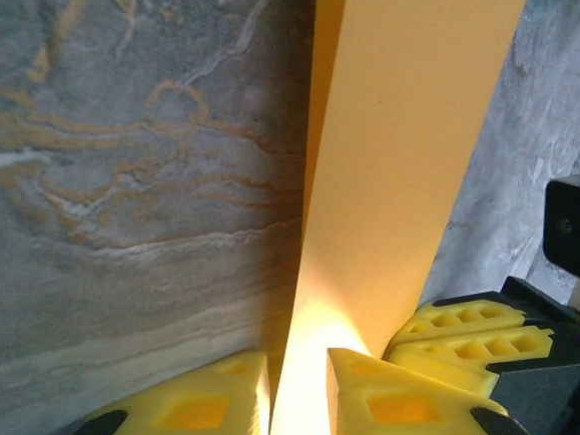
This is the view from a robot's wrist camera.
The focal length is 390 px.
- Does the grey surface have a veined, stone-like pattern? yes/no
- Yes, it does.
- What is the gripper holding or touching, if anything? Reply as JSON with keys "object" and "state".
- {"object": "long flat orange-yellow piece", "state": "between the fingers, contact unclear"}
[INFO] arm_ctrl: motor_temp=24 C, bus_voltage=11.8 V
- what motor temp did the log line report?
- The log line reported a motor temp of 24 C.
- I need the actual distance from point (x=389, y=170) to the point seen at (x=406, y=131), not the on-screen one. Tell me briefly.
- Straight line: 0.011 meters.
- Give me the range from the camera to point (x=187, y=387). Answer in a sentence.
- The depth is 0.072 meters.
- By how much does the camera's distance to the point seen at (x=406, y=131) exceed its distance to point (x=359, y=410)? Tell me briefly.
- Looks like 0.043 meters.
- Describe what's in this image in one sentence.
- A wrist-camera view of yellow gripper fingers at a long, flat orange-yellow piece, with a grey stone-patterned surface behind and another yellow and black gripper at the right.
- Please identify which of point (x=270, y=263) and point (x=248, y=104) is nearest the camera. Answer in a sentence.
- I'd say point (x=248, y=104).
